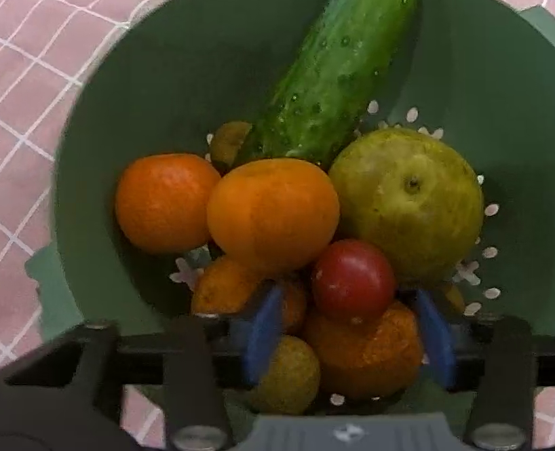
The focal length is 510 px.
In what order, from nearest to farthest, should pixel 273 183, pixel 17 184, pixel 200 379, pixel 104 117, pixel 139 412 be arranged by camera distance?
pixel 200 379
pixel 273 183
pixel 104 117
pixel 139 412
pixel 17 184

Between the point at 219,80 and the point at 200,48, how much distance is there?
0.020 m

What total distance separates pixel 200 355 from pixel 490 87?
17.3 centimetres

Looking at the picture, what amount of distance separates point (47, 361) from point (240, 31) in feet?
0.562

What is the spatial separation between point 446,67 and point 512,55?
33 millimetres

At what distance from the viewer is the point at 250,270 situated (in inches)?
6.70

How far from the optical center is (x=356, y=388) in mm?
165

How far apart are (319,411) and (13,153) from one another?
21.5cm

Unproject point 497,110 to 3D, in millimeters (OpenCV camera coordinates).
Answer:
(95, -49, 201)

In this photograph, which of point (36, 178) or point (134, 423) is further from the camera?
point (36, 178)

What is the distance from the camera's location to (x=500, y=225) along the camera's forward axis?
0.691 ft

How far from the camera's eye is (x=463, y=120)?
8.57 inches

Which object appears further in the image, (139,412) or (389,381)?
(139,412)

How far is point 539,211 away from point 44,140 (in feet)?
0.833

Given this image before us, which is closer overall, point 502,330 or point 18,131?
point 502,330

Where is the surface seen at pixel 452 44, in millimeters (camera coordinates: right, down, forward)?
(75, -79, 202)

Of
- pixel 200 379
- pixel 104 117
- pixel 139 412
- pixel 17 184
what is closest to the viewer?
pixel 200 379

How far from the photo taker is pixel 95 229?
173mm

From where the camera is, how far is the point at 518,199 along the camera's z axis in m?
0.200

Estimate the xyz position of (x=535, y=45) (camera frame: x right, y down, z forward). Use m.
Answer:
(0.101, -0.071, 0.173)

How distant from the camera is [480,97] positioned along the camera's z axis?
20.6 centimetres

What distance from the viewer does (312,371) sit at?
0.518 feet

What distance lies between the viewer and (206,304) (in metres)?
0.178
